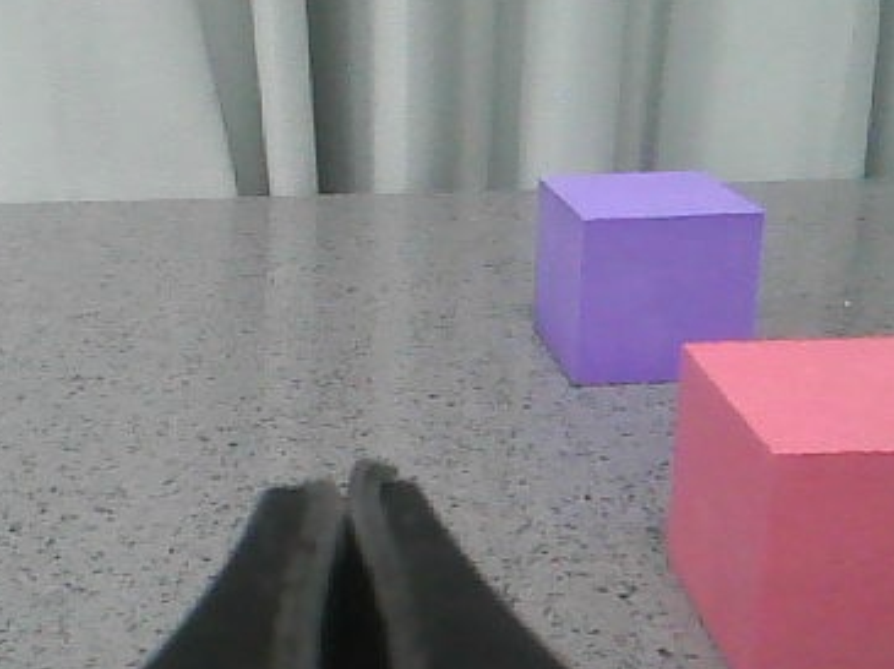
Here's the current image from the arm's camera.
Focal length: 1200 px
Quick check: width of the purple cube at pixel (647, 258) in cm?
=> 7.9cm
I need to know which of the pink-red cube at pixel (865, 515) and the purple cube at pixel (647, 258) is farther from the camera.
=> the purple cube
